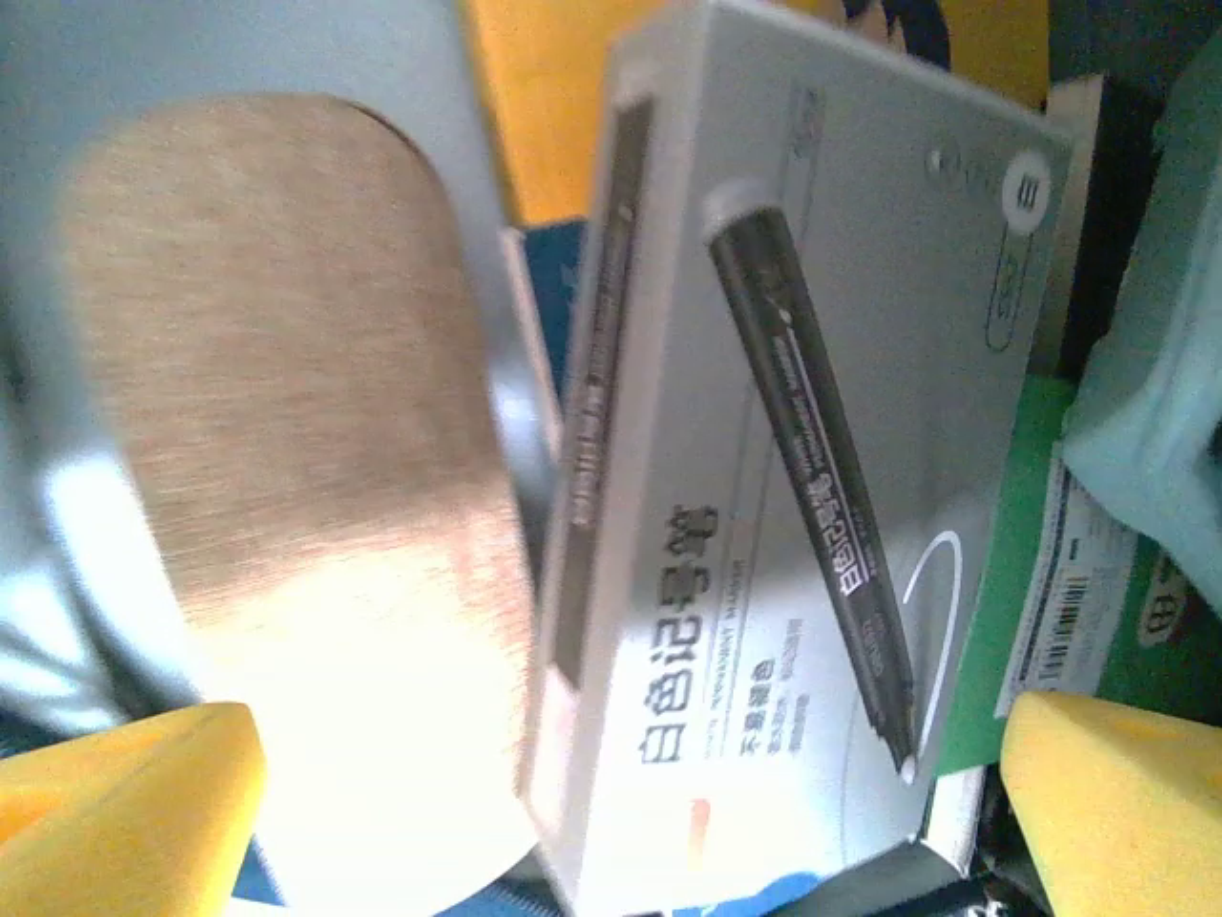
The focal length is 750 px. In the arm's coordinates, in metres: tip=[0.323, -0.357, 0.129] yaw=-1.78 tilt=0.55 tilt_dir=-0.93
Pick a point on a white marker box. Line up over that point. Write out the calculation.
White marker box: at (802, 478)
Where the gripper would land: (542, 643)
Offset right in the picture ≈ 0.038 m
Offset up in the picture ≈ 0.029 m
Picture right, in the arm's axes = (cos(yaw), sin(yaw)) = (cos(-1.78), sin(-1.78)) = (-0.208, -0.978)
Picture up, in the arm's axes = (-sin(yaw), cos(yaw)) = (0.978, -0.208)
Move = offset right · picture right + offset up · picture up = 0.038 · (-0.208, -0.978) + 0.029 · (0.978, -0.208) = (0.020, -0.043) m
New position = tip + move = (0.323, -0.357) + (0.020, -0.043) = (0.343, -0.400) m
Distance to move = √(0.020² + (-0.043)²) = 0.047 m
Lined up before moving (within 0.02 m)? 0.047 ≥ 0.02, so no
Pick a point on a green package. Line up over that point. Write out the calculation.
Green package: at (1041, 554)
Where the gripper would land: (542, 643)
Offset right in the picture ≈ 0.115 m
Offset up in the picture ≈ 0.008 m
Picture right, in the arm's axes = (cos(yaw), sin(yaw)) = (cos(-1.78), sin(-1.78)) = (-0.208, -0.978)
Picture up, in the arm's axes = (-sin(yaw), cos(yaw)) = (0.978, -0.208)
Move = offset right · picture right + offset up · picture up = 0.115 · (-0.208, -0.978) + 0.008 · (0.978, -0.208) = (-0.016, -0.114) m
New position = tip + move = (0.323, -0.357) + (-0.016, -0.114) = (0.307, -0.471) m
Distance to move = √((-0.016)² + (-0.114)²) = 0.115 m
Lined up before moving (within 0.02 m)? 0.115 ≥ 0.02, so no
